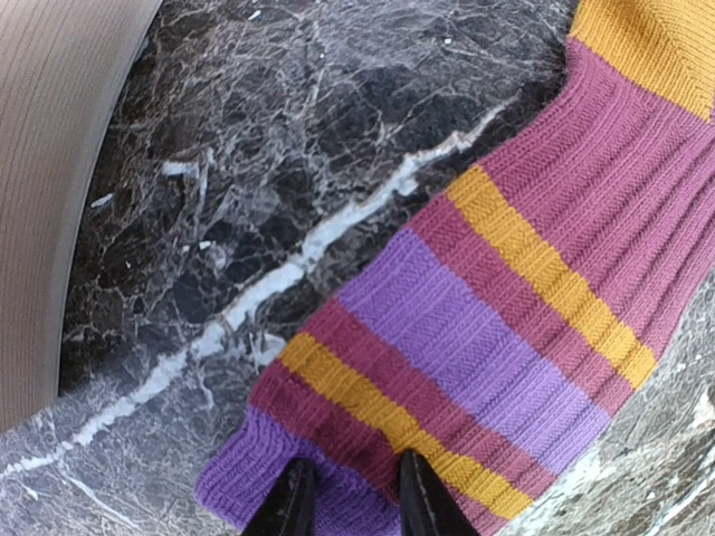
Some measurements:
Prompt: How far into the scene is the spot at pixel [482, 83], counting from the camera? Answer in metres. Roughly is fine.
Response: About 0.08 metres.

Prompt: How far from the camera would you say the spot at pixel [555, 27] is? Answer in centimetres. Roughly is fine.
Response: About 8 centimetres.

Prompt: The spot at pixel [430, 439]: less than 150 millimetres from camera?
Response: Yes.

